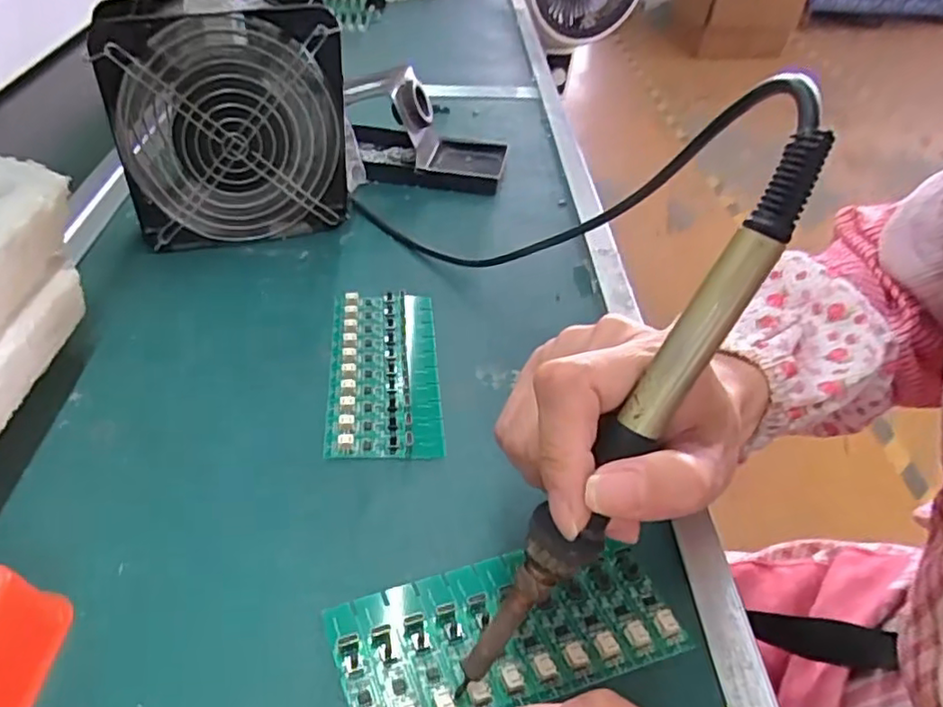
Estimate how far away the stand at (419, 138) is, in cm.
54.3
